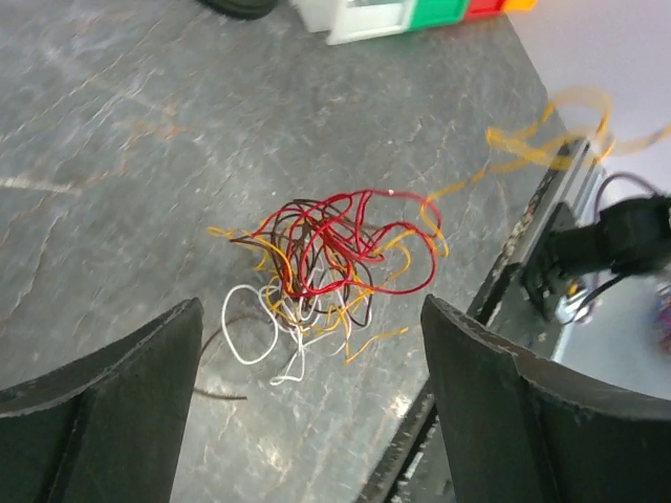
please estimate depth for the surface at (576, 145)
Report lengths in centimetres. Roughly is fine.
78 cm
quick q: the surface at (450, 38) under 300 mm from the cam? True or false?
False
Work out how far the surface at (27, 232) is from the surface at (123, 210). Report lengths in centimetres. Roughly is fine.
5 cm
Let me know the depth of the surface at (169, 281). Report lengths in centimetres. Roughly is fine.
29 cm
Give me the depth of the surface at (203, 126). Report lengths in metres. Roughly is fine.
0.33 m
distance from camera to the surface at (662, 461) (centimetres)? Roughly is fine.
5 cm
